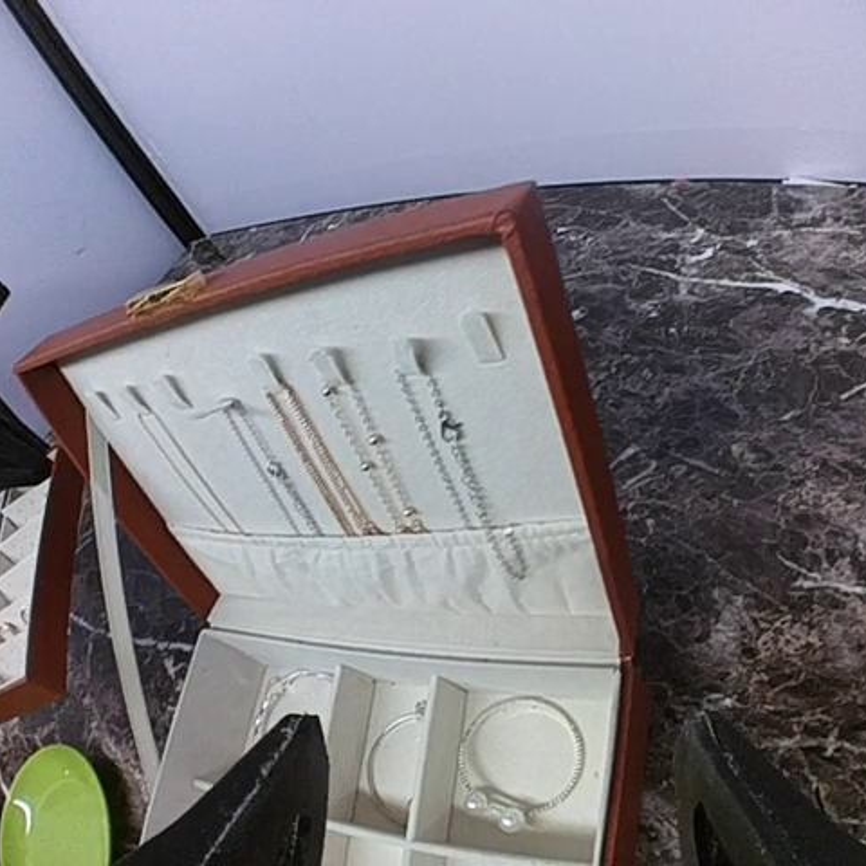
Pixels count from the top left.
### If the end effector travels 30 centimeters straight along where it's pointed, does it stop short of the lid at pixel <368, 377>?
no

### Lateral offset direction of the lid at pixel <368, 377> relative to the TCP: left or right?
left

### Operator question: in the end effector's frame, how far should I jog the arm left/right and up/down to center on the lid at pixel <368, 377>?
4.2 centimeters left, 2.1 centimeters up

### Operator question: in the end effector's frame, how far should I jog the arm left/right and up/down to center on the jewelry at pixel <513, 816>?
0.5 centimeters right, 17.4 centimeters down

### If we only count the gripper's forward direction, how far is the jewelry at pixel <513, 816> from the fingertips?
about 8.3 centimeters

